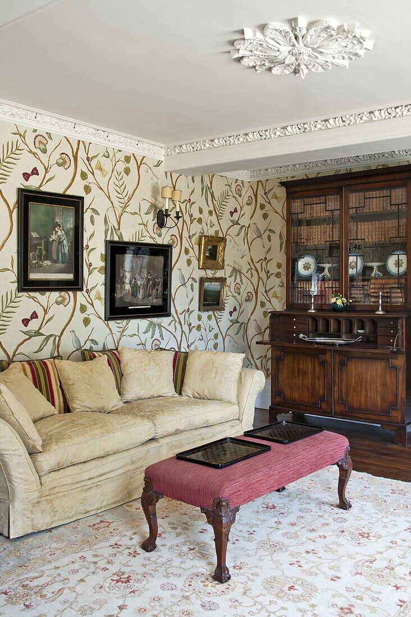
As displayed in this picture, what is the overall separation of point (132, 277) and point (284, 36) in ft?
9.43

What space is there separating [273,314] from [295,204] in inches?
49.3

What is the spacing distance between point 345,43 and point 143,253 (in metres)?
2.93

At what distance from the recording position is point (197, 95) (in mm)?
4137

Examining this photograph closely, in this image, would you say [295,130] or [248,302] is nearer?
[295,130]

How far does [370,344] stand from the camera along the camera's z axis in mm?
5629

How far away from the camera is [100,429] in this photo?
3727 mm

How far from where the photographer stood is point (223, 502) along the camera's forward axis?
2.77 m

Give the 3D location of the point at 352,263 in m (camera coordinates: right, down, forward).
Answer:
(1.53, -0.47, 5.86)

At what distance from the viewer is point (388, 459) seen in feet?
15.6

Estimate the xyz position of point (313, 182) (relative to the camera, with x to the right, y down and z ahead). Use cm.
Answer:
(116, -136, 604)

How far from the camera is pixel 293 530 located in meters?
3.35

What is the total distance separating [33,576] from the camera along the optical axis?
2.79 metres

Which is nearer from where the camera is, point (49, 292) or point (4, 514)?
point (4, 514)

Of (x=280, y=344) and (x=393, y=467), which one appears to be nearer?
(x=393, y=467)

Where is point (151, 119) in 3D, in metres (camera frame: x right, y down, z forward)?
(-0.46, -1.60, 4.76)

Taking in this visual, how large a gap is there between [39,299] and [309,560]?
292cm

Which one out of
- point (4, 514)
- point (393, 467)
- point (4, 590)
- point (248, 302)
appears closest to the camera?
point (4, 590)

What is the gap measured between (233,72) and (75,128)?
1.79 metres

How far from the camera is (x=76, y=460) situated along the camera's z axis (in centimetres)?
346

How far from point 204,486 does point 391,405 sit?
299 cm

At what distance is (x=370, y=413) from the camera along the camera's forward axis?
539 cm

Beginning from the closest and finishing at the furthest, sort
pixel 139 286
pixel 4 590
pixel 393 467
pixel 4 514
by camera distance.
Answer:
pixel 4 590
pixel 4 514
pixel 393 467
pixel 139 286
